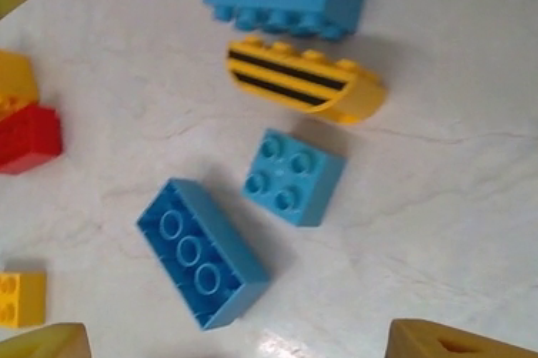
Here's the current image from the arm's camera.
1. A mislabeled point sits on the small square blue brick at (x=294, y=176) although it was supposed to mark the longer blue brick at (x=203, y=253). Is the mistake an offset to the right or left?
right
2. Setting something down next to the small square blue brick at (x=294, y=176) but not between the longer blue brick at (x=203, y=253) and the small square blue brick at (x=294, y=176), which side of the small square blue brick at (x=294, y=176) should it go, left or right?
right
